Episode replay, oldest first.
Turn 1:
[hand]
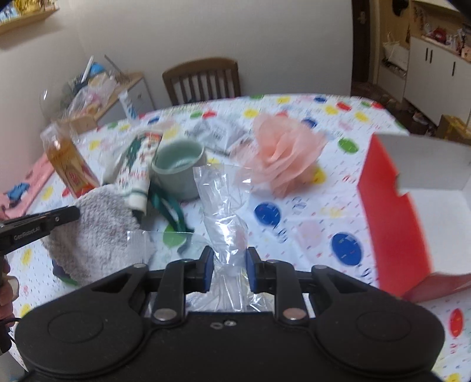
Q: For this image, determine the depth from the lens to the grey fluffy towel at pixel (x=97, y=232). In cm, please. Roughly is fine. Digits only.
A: 22
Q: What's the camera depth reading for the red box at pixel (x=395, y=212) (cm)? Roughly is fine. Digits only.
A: 19
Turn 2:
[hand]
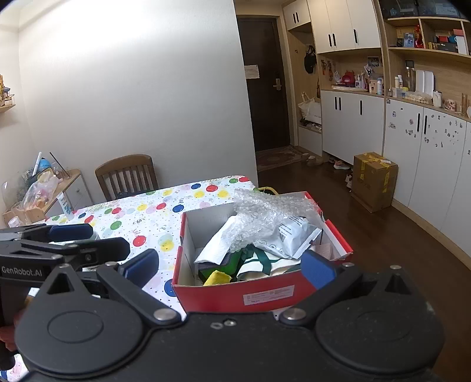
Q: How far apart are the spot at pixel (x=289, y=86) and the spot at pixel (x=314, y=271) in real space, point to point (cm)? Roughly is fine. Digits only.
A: 325
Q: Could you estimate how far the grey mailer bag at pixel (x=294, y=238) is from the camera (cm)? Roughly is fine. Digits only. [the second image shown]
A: 32
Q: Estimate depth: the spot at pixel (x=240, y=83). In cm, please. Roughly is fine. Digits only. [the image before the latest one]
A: 116
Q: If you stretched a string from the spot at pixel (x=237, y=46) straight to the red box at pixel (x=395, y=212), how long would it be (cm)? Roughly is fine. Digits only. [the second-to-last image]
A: 118
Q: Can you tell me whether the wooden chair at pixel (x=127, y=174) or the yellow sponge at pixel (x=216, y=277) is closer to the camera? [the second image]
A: yellow sponge
